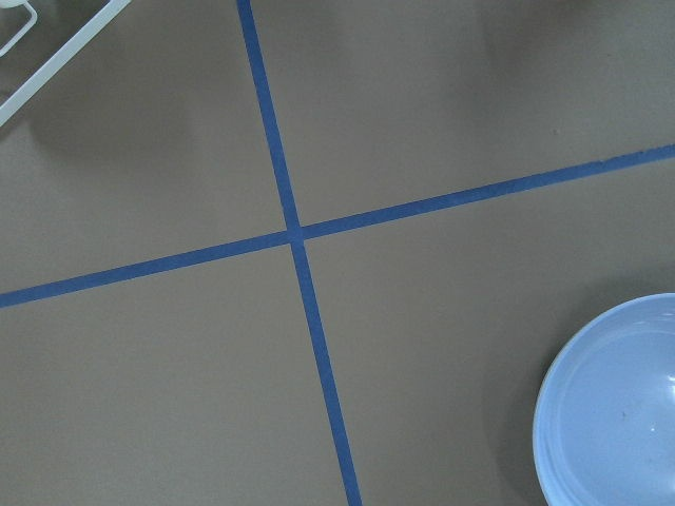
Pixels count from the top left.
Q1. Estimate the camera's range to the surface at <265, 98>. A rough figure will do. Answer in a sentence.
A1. It's about 36 cm away.

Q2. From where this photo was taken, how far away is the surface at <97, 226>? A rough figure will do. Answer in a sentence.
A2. The depth is 36 cm.

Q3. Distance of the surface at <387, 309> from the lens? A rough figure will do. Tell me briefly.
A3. Roughly 36 cm from the viewpoint.

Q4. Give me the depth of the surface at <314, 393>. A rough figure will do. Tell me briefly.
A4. Roughly 36 cm from the viewpoint.

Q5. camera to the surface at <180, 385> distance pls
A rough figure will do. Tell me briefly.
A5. Depth: 35 cm.

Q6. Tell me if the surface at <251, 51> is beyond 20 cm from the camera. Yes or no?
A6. Yes

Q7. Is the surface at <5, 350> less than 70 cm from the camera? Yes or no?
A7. Yes

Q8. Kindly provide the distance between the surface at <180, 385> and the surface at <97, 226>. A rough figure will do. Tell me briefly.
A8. Best guess: 13 cm.

